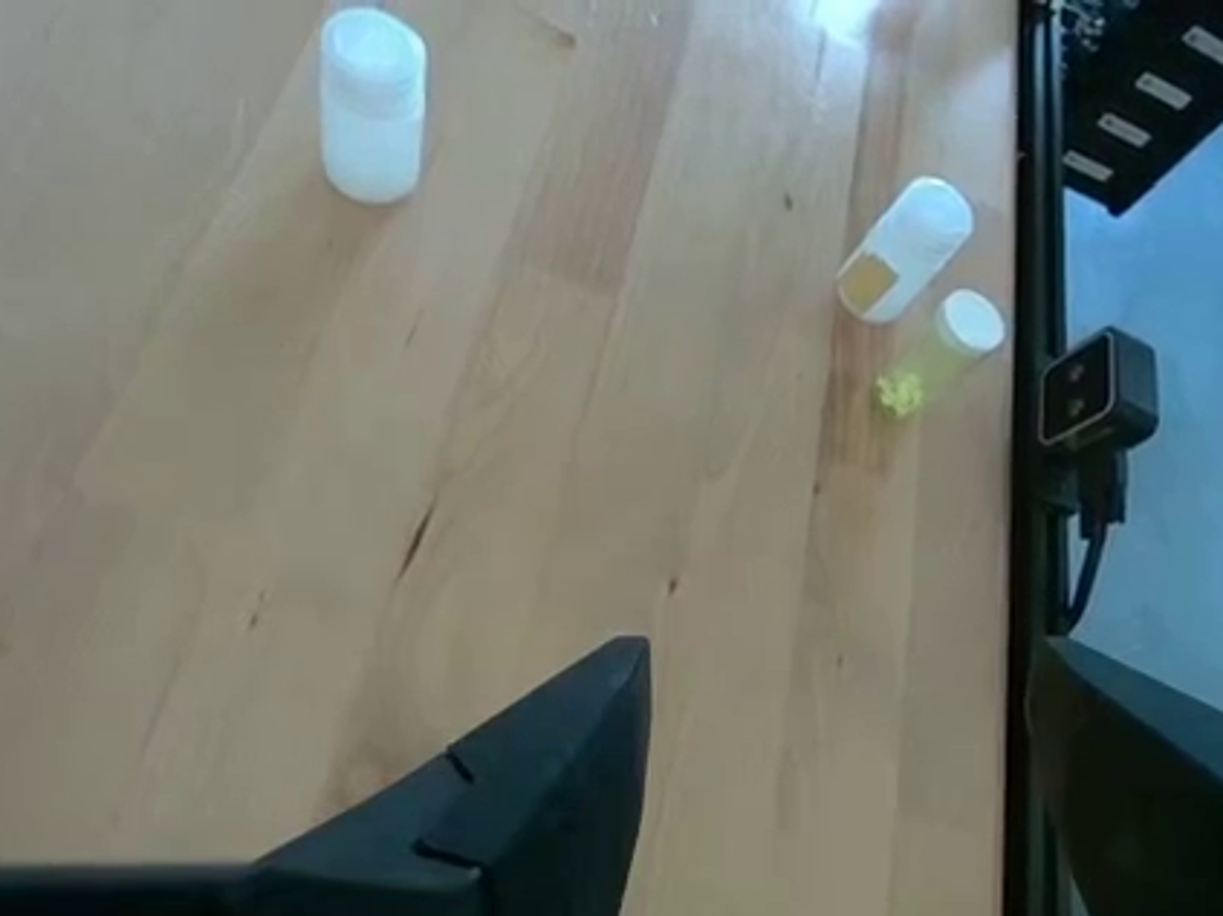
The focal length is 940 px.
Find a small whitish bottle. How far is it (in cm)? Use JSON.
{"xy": [374, 105], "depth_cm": 30.7}
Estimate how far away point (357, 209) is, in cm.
34.5
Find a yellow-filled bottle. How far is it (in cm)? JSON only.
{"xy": [943, 351], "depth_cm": 36.1}
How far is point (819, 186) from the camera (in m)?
0.445
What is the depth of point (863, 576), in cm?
37.4
